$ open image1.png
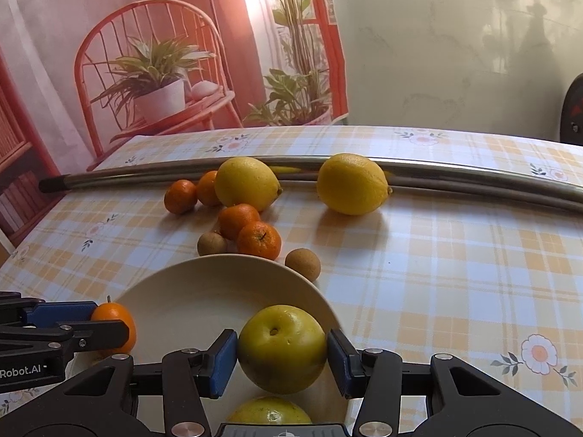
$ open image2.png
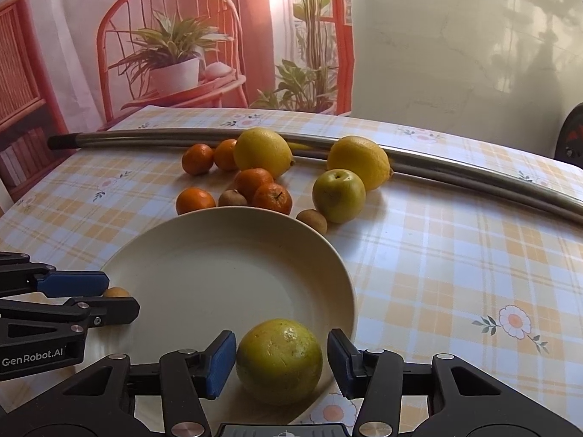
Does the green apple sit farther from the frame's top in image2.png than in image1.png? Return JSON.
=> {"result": "no"}
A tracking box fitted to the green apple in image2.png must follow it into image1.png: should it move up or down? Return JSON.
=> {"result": "down"}
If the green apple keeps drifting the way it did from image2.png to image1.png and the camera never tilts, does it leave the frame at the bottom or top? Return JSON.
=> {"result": "bottom"}
